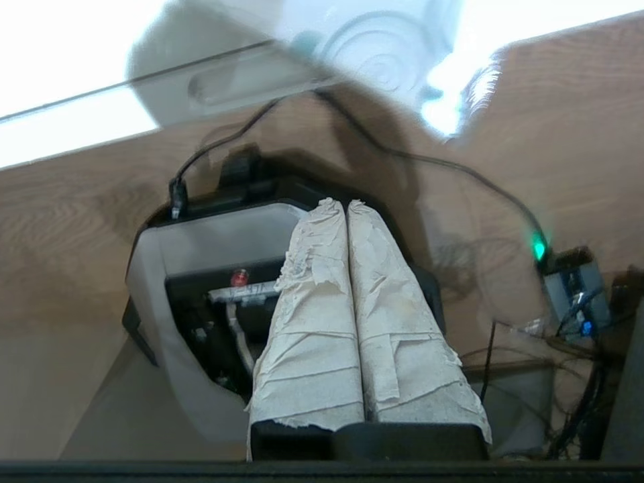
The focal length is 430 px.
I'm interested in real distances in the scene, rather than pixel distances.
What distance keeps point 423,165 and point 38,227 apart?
35.06 inches

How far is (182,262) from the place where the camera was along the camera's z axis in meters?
0.667

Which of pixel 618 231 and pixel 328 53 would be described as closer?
pixel 328 53

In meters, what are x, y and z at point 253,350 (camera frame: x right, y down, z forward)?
(-0.131, 0.206, 0.810)

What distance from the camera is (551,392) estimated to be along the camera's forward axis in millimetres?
1111

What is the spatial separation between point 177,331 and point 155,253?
18.0 centimetres

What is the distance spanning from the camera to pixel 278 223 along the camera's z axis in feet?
1.980

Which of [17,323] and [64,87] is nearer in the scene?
[64,87]

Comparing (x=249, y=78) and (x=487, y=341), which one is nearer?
(x=249, y=78)

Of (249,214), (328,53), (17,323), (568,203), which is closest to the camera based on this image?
(328,53)

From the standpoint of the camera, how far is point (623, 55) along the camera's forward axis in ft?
2.195

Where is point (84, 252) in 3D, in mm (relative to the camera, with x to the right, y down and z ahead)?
(-584, 27, 1026)

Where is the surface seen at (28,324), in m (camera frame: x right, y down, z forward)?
(-0.856, 0.241, 1.209)

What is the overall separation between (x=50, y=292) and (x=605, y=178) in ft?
4.282

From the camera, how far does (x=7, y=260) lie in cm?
106.8

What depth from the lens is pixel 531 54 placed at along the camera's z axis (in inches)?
26.82

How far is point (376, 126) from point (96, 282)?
2.645 feet

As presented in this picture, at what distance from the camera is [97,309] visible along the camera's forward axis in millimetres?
1144

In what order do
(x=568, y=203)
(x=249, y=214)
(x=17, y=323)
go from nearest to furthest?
(x=249, y=214), (x=568, y=203), (x=17, y=323)

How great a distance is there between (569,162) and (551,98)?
0.128 metres

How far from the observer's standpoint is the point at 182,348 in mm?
805

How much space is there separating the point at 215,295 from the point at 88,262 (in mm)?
518

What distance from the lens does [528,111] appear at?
0.731 metres
